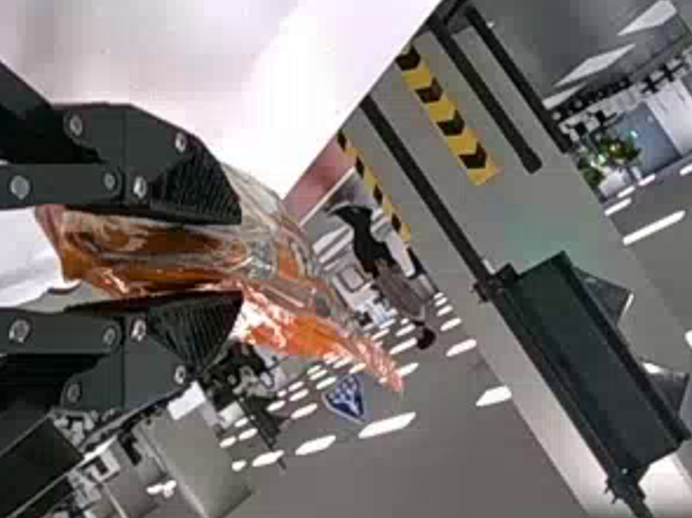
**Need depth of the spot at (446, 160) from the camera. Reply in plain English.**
It's roughly 240 centimetres from the lens.

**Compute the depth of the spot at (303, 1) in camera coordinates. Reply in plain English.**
I'd estimate 36 centimetres.

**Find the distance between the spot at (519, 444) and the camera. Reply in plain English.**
The camera is 430 centimetres from the spot at (519, 444).

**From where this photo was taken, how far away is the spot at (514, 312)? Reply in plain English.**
The depth is 156 centimetres.

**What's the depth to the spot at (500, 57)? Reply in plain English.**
Roughly 244 centimetres from the viewpoint.

